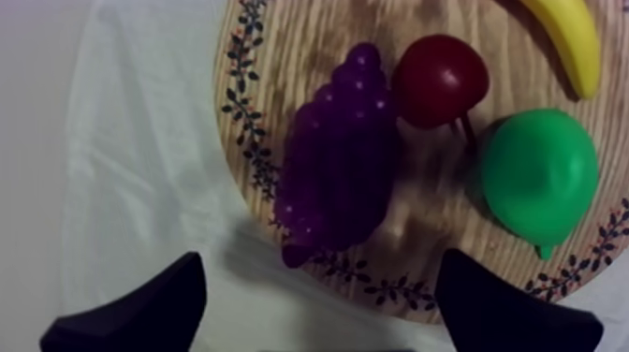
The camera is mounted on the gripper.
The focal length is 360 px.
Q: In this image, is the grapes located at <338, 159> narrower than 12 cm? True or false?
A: True
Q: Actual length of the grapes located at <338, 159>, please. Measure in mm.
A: 125 mm
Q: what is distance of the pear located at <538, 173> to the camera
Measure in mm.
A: 153 mm
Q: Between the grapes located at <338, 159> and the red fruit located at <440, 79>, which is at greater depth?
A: The grapes
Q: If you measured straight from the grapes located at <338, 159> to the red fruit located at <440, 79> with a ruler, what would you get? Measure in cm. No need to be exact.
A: 7 cm
